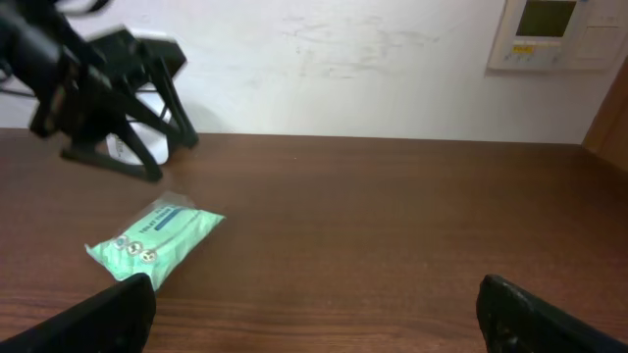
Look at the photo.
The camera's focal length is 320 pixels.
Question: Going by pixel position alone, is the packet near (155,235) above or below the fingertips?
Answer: Above

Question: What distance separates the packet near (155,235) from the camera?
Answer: 11.9 in

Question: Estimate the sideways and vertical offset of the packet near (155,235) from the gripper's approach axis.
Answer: Left by 5.9 in, down by 4.2 in

